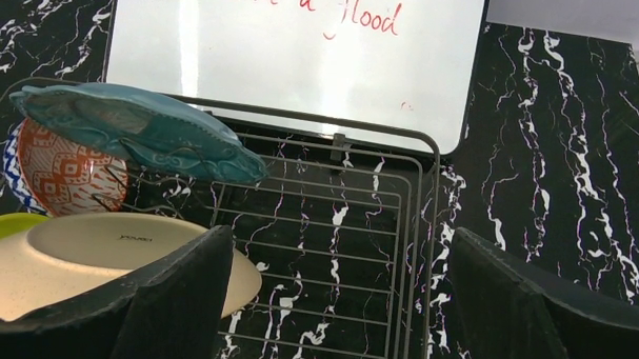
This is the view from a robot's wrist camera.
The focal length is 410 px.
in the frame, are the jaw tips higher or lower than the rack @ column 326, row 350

Higher

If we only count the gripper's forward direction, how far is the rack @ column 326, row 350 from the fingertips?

5.0 cm

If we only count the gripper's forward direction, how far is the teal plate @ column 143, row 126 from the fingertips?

20.0 cm

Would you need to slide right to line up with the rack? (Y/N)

N

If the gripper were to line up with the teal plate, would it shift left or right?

Left

